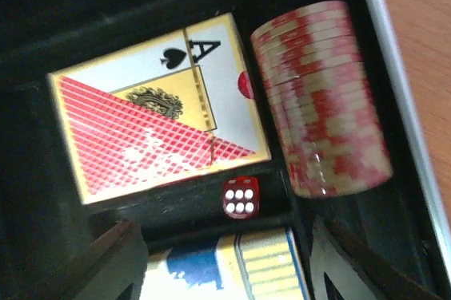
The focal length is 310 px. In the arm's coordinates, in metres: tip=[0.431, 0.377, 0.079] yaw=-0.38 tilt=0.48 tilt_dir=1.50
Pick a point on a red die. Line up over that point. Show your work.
Red die: pixel (241, 198)
Spot straight below the gripper: (243, 200)
Gap right in the picture ≈ -0.002 m
Gap up in the picture ≈ 0.001 m
Picture right, in the arm's axes = (cos(yaw), sin(yaw)) = (cos(-0.38), sin(-0.38)) = (0.929, -0.371)
Picture up, in the arm's axes = (-sin(yaw), cos(yaw)) = (0.371, 0.929)
Move = gap right × picture right + gap up × picture up = -0.002 × (0.929, -0.371) + 0.001 × (0.371, 0.929) = (-0.001, 0.002) m
Goal = tip + move = (0.431, 0.377) + (-0.001, 0.002) = (0.430, 0.379) m
Length of the move = √((-0.001)² + 0.002²) = 0.002 m
Lined up before moving (within 0.02 m)? 0.002 < 0.02, so yes
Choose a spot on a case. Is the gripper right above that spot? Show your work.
Case: pixel (401, 92)
Spot straight below the gripper: (243, 200)
Gap right in the picture ≈ 0.060 m
Gap up in the picture ≈ 0.046 m
Picture right, in the arm's axes = (cos(yaw), sin(yaw)) = (cos(-0.38), sin(-0.38)) = (0.929, -0.371)
Picture up, in the arm's axes = (-sin(yaw), cos(yaw)) = (0.371, 0.929)
Move = gap right × picture right + gap up × picture up = 0.060 × (0.929, -0.371) + 0.046 × (0.371, 0.929) = (0.073, 0.020) m
Goal = tip + move = (0.431, 0.377) + (0.073, 0.020) = (0.504, 0.397) m
Length of the move = √(0.073² + 0.020²) = 0.076 m
Lined up (within 0.02 m)? 0.076 ≥ 0.02, so no
